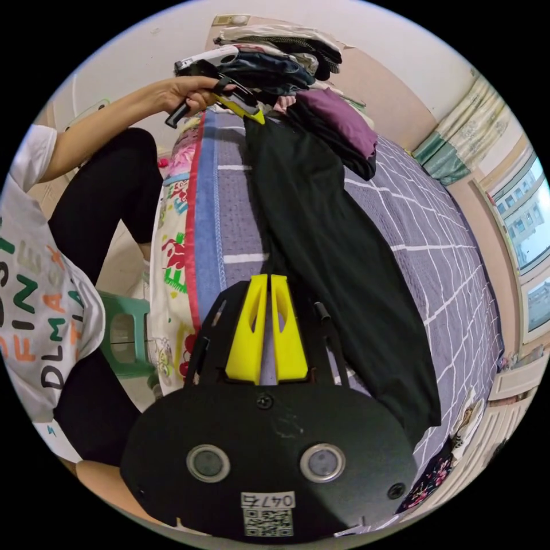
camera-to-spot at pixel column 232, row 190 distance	22 centimeters.
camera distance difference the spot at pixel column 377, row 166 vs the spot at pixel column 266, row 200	21 centimeters.
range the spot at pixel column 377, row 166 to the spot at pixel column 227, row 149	50 centimeters.
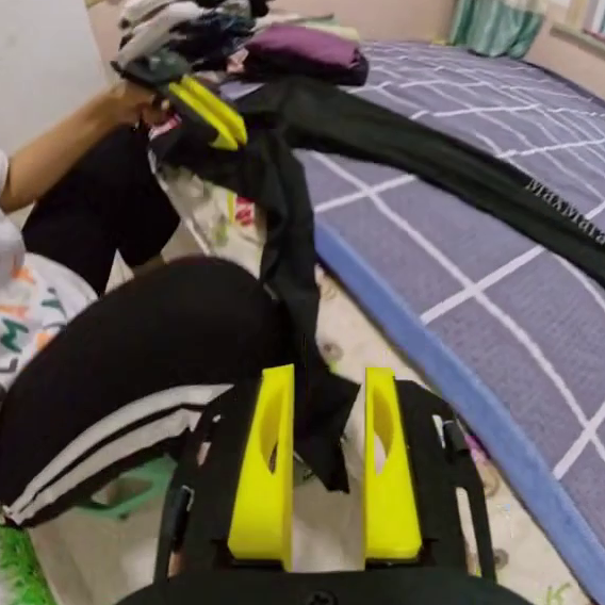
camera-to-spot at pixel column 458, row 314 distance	25 centimeters.
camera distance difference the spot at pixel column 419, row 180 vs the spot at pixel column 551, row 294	12 centimeters.
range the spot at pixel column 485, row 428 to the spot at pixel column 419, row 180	32 centimeters.
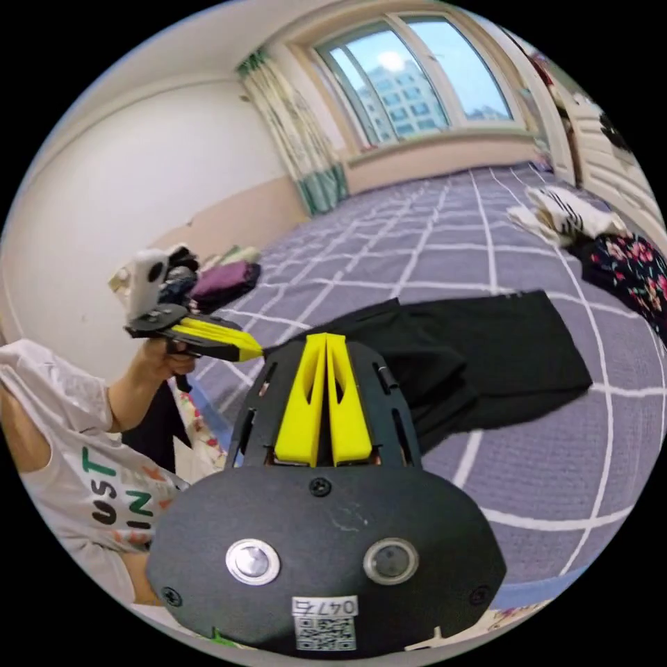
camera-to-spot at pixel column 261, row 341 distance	42 centimeters.
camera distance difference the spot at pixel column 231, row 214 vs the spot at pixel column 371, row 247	70 centimeters.
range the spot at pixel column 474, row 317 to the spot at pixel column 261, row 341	41 centimeters.
